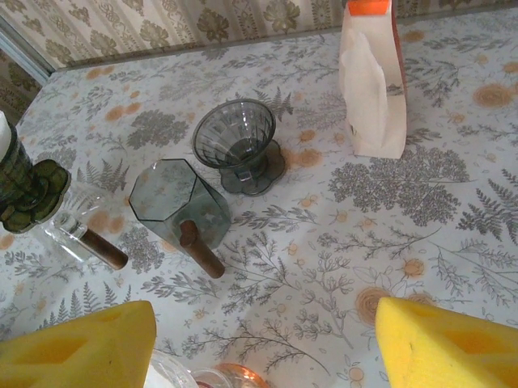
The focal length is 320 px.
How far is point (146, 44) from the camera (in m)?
0.695
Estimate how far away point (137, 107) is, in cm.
59.6
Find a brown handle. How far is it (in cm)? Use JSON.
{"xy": [191, 242], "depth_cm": 30.3}
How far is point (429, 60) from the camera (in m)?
0.453
